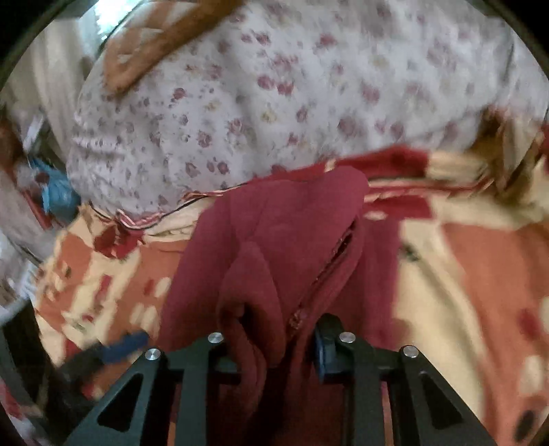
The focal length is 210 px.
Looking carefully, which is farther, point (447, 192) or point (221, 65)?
point (221, 65)

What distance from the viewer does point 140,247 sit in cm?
38.8

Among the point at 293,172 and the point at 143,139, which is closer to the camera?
the point at 293,172

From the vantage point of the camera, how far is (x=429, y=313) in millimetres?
133

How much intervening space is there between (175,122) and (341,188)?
1.067 ft

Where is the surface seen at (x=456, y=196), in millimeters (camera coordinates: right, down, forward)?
(226, -59, 190)

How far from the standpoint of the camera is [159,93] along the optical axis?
275 millimetres

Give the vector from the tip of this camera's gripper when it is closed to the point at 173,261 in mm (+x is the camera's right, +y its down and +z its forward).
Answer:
(-167, -7, 184)

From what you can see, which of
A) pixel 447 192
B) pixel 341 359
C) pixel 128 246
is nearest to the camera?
pixel 341 359

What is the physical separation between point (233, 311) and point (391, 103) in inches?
11.41

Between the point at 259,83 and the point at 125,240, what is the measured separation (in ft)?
1.54

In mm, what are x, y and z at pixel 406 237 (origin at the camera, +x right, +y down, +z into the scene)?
(131, -6, 185)

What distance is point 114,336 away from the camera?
250 mm

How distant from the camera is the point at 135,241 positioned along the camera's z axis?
16.36 inches

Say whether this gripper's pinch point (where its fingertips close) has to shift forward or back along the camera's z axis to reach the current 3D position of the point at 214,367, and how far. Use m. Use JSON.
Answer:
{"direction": "back", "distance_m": 0.061}

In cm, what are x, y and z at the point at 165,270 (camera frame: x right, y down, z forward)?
(-17.9, 4.4, 30.6)

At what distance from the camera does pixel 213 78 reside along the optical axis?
248 millimetres

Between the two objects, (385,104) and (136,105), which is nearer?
(385,104)

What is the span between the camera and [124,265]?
0.37m

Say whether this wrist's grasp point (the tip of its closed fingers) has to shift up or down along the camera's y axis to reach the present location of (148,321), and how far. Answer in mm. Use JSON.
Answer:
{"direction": "down", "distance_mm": 73}

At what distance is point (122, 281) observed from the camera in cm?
33.6

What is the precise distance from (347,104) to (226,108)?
17.6 cm

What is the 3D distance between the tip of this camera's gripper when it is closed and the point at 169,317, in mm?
100

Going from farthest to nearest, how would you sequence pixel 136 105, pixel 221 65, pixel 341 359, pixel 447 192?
pixel 136 105 → pixel 221 65 → pixel 447 192 → pixel 341 359

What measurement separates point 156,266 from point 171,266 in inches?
1.67

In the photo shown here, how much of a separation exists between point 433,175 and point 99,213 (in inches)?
31.64

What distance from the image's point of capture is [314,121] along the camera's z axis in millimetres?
243
